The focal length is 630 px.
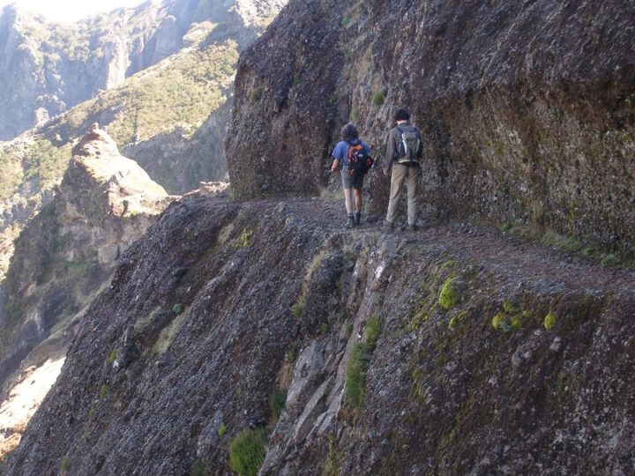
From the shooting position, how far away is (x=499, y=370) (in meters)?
5.53

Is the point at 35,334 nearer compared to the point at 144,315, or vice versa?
the point at 144,315

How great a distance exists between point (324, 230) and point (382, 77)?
4737mm

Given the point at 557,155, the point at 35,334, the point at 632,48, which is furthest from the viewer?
the point at 35,334

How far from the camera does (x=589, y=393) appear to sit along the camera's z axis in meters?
4.73

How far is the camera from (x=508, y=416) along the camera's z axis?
5168 millimetres

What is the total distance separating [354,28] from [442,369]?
554 inches

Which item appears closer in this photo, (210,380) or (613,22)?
(613,22)

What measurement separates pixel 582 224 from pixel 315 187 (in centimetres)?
981

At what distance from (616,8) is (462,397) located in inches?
184

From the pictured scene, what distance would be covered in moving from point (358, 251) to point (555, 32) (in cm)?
413

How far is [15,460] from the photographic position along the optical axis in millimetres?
17531

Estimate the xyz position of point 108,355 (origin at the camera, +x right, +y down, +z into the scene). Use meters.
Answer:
(-5.21, 2.94, 15.65)

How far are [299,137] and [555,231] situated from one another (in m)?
10.6

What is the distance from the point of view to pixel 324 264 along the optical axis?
998cm

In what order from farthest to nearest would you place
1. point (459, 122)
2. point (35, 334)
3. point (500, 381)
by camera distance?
point (35, 334)
point (459, 122)
point (500, 381)

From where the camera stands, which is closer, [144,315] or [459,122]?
[459,122]

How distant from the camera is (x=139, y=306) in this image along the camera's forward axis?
1606 centimetres

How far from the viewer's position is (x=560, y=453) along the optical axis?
4.66 meters

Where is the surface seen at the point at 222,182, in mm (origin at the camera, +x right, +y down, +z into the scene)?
(-8311, -4832, 54875)

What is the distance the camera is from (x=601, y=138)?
7090 mm

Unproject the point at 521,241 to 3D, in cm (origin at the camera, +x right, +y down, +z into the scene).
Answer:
(268, 5, 822)

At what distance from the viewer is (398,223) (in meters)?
10.7
